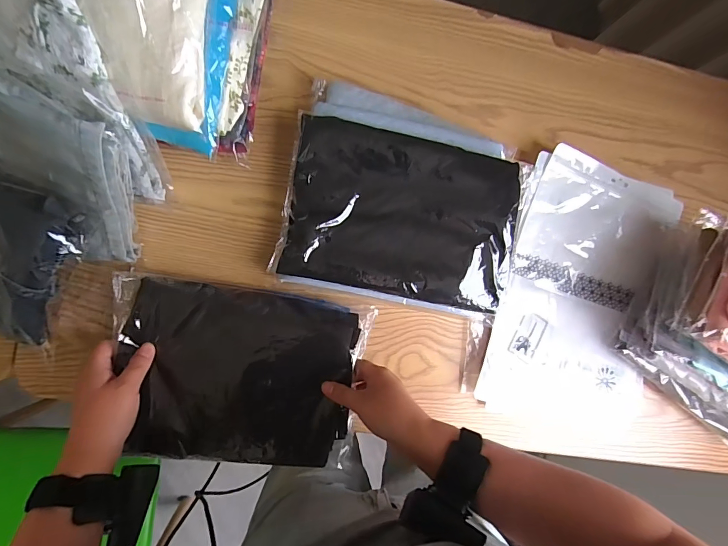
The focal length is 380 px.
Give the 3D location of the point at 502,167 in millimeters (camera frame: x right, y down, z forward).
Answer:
(165, -125, 453)

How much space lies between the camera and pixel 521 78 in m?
0.527

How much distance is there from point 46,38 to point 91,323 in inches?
12.07

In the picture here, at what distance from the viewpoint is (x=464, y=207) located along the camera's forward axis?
452 millimetres

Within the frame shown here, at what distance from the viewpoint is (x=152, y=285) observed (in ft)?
1.312

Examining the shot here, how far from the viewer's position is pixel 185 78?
335mm

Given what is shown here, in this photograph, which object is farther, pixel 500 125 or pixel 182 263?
pixel 500 125

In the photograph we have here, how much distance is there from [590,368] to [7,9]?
73.4 cm

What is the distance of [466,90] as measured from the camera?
0.513 m

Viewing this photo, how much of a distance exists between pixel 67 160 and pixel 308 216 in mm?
234

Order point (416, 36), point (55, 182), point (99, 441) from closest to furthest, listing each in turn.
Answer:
1. point (99, 441)
2. point (55, 182)
3. point (416, 36)

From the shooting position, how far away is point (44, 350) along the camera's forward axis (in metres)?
0.419

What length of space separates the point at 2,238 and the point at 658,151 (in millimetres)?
812

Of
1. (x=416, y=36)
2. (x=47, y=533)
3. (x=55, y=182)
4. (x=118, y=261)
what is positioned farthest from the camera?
(x=416, y=36)

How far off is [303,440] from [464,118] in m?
0.458

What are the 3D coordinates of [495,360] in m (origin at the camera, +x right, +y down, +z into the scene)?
(0.175, 0.116, 0.506)

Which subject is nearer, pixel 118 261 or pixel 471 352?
pixel 118 261

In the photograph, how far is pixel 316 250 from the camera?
43.9cm

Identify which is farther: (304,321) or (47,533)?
(304,321)

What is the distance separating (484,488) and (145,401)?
0.349 meters

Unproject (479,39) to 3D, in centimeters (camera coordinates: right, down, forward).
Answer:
(15.8, -31.9, 52.1)

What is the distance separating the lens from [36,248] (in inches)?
14.61

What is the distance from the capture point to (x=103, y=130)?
1.125 feet
